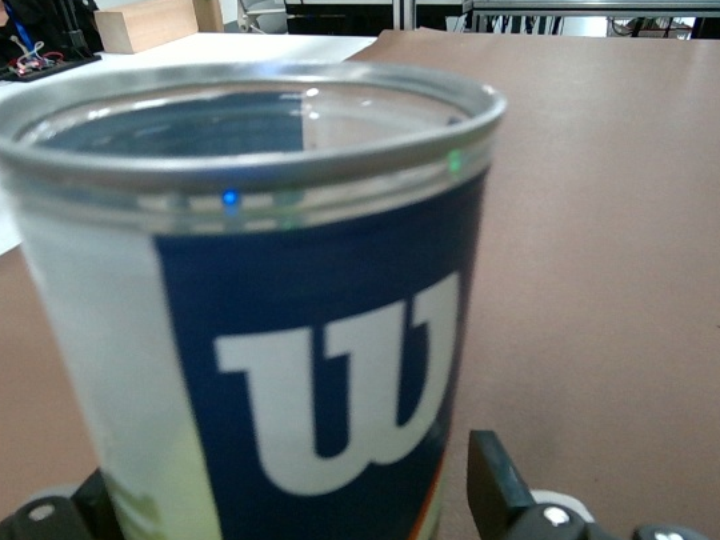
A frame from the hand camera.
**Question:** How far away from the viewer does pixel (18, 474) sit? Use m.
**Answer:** 0.268 m.

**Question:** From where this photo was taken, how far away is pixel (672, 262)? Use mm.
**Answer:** 395 mm.

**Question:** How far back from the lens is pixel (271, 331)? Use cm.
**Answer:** 8.4 cm.

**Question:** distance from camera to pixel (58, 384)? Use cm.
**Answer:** 32.1 cm.

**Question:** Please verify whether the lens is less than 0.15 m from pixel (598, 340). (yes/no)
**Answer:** No.

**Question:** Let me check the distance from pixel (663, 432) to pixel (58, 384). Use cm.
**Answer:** 35.3 cm.

